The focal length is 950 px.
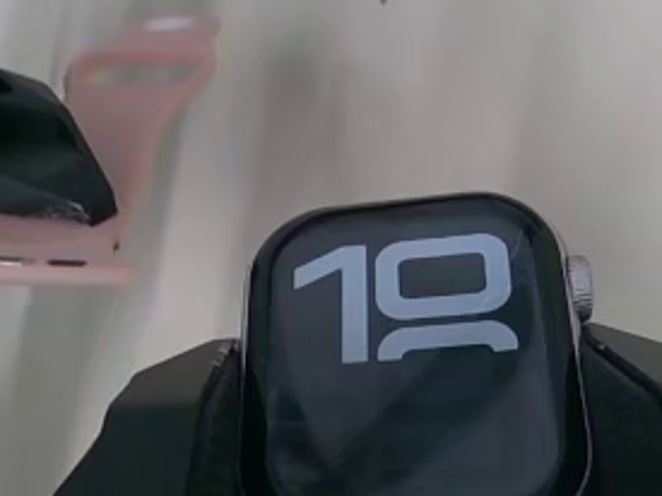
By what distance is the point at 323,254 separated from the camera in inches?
3.93

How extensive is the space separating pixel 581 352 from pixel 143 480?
0.150ft

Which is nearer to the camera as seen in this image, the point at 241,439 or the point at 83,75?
the point at 241,439

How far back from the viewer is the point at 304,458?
0.291 ft

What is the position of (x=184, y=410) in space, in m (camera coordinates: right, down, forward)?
(-0.012, 0.013, 0.078)

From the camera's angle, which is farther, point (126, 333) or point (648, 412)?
point (126, 333)

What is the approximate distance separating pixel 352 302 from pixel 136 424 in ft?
0.091

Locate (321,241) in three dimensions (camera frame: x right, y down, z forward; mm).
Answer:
(-1, -1, 101)

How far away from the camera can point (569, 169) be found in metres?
0.168

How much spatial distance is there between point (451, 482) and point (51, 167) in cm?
6.7

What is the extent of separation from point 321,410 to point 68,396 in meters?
0.246

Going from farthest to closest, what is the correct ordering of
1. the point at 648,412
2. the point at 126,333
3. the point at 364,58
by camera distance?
the point at 126,333 → the point at 364,58 → the point at 648,412

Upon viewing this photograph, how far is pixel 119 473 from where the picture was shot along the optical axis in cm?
7.1

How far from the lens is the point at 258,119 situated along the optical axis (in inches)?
9.49

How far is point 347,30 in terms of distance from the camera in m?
0.216

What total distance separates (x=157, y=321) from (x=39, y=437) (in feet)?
0.309

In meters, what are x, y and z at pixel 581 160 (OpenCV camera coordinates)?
(0.043, -0.015, 0.165)

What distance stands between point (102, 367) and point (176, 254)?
0.183 feet

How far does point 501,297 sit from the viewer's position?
0.309ft

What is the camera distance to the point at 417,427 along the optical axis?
0.288ft

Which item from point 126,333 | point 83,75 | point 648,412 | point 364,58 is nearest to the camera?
point 648,412

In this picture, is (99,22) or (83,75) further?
(99,22)

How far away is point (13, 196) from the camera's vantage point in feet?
0.398
